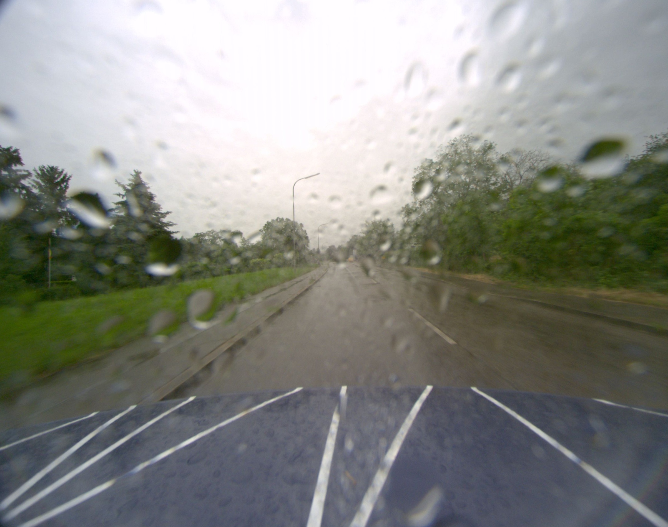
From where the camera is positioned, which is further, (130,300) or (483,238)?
(483,238)

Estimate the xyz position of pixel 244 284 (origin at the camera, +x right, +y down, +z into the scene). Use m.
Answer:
(-4.49, 1.07, 13.00)

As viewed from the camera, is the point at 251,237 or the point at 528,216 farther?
the point at 251,237

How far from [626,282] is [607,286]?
0.47 meters

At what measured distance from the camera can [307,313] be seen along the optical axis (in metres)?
7.93

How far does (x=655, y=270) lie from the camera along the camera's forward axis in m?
7.10

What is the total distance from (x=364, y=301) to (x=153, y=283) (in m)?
20.2

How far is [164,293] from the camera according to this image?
11.0m

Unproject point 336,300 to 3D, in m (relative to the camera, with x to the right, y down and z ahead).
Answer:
(0.13, 1.48, 10.24)

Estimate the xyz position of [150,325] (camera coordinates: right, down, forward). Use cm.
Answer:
(-384, 129, 552)

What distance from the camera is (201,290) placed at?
11562 mm

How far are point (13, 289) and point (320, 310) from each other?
16.6 meters

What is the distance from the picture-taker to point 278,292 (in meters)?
11.9

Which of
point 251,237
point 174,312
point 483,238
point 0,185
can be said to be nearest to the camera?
point 174,312

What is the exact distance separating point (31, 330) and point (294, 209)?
58.9 feet

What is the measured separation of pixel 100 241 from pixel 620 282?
28.4 meters

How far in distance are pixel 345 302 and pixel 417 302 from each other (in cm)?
253

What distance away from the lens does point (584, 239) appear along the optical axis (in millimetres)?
9256

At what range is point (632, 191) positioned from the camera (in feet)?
111

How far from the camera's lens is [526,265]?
12.6 m

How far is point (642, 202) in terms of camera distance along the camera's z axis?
30841mm

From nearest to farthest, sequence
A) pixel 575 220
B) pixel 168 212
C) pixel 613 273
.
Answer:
1. pixel 613 273
2. pixel 575 220
3. pixel 168 212

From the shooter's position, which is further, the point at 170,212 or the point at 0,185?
the point at 0,185
